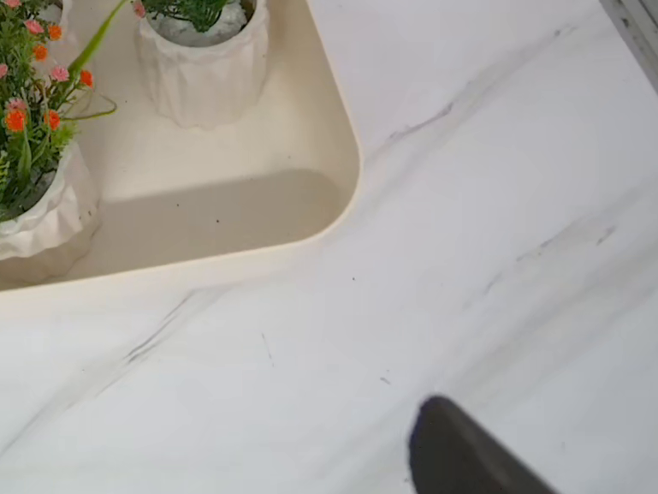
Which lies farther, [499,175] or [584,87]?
[584,87]

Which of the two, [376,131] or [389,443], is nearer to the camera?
[389,443]

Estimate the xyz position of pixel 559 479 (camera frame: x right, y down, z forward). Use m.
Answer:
(0.103, 0.103, 0.377)

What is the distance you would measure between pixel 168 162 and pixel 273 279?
0.101m

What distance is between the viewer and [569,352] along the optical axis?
1.310 ft

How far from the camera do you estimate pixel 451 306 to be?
0.396 m

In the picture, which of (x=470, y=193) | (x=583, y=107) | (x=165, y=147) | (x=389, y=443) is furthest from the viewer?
(x=583, y=107)

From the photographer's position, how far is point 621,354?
0.404 metres

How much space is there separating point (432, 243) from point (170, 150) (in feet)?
0.570

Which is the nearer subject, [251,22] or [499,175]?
[251,22]

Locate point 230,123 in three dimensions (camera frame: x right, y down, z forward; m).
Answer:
(-0.067, -0.080, 0.407)

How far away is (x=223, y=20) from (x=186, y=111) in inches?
2.55

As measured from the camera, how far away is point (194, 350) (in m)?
0.359

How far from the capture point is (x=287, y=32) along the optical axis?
1.280 feet

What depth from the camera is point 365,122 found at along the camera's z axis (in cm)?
42.8

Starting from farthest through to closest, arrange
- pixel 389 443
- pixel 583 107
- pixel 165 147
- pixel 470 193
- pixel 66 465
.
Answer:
pixel 583 107 > pixel 470 193 > pixel 165 147 > pixel 389 443 > pixel 66 465

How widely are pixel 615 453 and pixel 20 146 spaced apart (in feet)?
1.096

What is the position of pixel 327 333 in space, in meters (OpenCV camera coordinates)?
(-0.005, 0.045, 0.377)

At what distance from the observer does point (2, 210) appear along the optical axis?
0.263m

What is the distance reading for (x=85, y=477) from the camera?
1.073 ft

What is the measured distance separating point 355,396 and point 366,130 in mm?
162

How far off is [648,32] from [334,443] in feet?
1.238

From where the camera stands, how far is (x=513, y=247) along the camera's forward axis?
41.4cm
